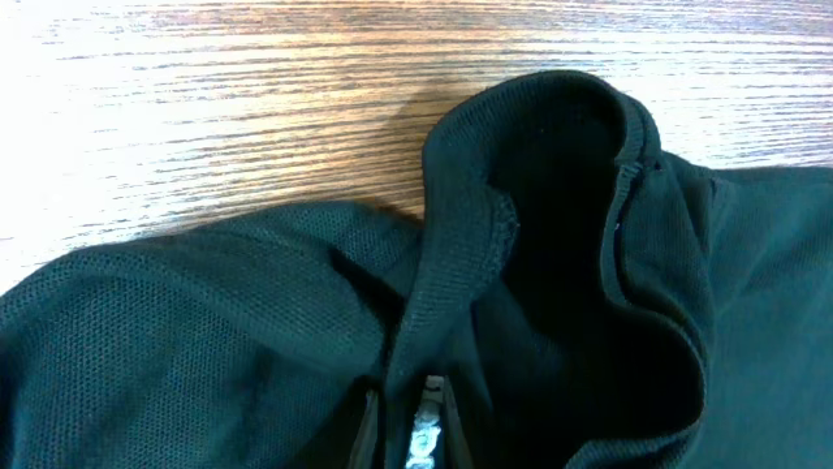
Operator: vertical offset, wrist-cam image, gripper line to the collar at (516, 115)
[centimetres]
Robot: Should be 5.4 cm up.
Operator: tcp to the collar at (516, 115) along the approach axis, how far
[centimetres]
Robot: Around 3.2 cm to go.
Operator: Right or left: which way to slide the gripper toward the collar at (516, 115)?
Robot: From what I can see, right.
